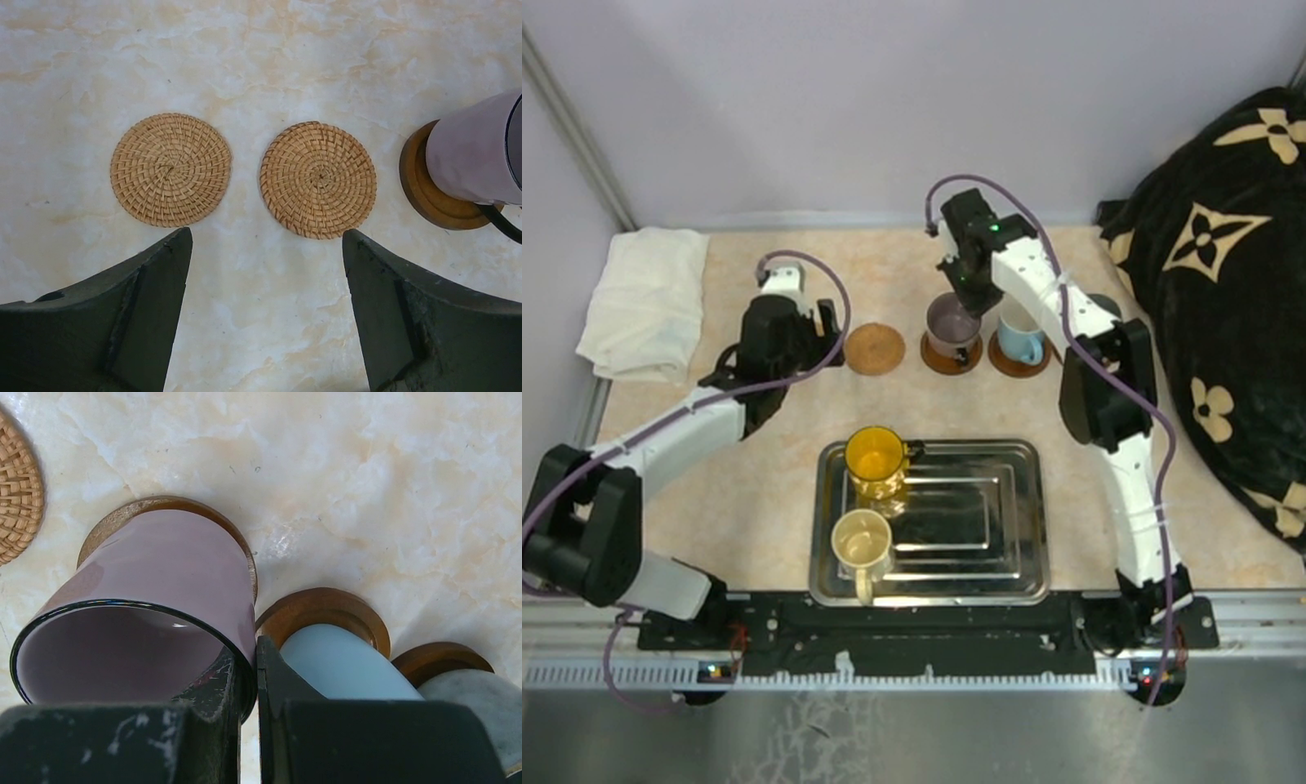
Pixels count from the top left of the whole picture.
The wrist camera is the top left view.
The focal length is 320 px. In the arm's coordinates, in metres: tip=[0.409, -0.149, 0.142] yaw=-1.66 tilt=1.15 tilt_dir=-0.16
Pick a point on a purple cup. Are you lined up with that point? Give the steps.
Purple cup: pixel (477, 159)
Where the gripper would land if lowered vertically: (247, 258)
Error right in the image ≈ 0.165 m
Error up in the image ≈ 0.069 m
Image right, in the arm's axes = (cos(yaw), sin(yaw)) = (cos(-1.66), sin(-1.66)) = (-0.089, -0.996)
Image up, in the arm's axes = (-sin(yaw), cos(yaw)) = (0.996, -0.089)
Move = error right · image right + error up · image up = 0.165 · (-0.089, -0.996) + 0.069 · (0.996, -0.089) = (0.054, -0.170) m
New position = tip + move = (0.409, -0.149) + (0.054, -0.170) = (0.463, -0.319) m
Length of the move = √(0.054² + (-0.170)²) = 0.178 m
Lined up (within 0.02 m)? 0.178 ≥ 0.02, so no
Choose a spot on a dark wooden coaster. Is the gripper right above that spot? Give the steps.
Dark wooden coaster: pixel (428, 192)
Where the gripper would land if lowered vertically: (247, 258)
Error right in the image ≈ 0.165 m
Error up in the image ≈ 0.062 m
Image right, in the arm's axes = (cos(yaw), sin(yaw)) = (cos(-1.66), sin(-1.66)) = (-0.089, -0.996)
Image up, in the arm's axes = (-sin(yaw), cos(yaw)) = (0.996, -0.089)
Move = error right · image right + error up · image up = 0.165 · (-0.089, -0.996) + 0.062 · (0.996, -0.089) = (0.047, -0.170) m
New position = tip + move = (0.409, -0.149) + (0.047, -0.170) = (0.456, -0.319) m
Length of the move = √(0.047² + (-0.170)²) = 0.176 m
Lined up (within 0.02 m)? 0.176 ≥ 0.02, so no
